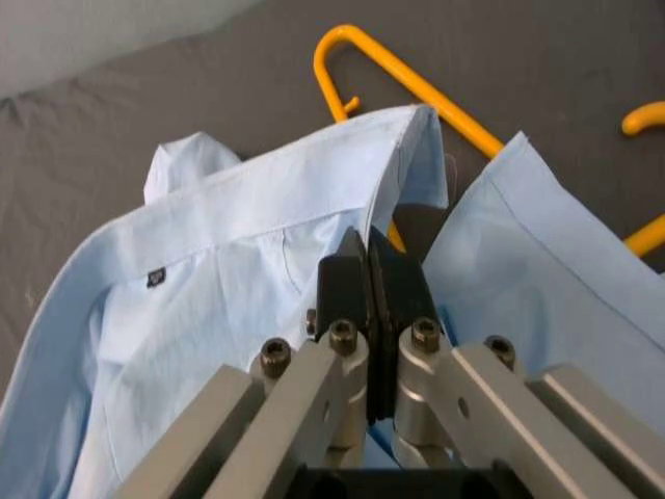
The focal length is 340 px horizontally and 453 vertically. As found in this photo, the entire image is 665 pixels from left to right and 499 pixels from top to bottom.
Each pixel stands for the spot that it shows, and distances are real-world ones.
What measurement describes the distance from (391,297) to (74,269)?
255 millimetres

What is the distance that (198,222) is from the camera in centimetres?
23.7

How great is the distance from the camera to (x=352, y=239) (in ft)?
0.443

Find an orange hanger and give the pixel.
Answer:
(424, 90)

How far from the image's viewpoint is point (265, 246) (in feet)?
0.727

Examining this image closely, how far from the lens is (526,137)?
0.240 metres

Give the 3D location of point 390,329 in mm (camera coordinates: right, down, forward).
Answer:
(18, 17, 99)

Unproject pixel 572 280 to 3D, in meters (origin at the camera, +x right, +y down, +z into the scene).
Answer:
(0.147, 0.013, 0.202)

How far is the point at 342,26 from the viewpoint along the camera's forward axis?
1.046 feet

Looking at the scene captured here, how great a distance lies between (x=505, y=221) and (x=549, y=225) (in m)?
0.026

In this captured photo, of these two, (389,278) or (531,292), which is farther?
(531,292)

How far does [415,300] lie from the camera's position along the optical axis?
4.18 inches

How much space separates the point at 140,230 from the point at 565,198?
0.297 metres

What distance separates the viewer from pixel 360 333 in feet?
0.319

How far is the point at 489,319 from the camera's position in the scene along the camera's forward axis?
0.205 meters

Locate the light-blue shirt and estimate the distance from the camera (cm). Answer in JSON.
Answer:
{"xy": [218, 296], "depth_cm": 23.1}

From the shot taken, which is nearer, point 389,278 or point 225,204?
point 389,278

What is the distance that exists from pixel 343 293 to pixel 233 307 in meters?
0.138
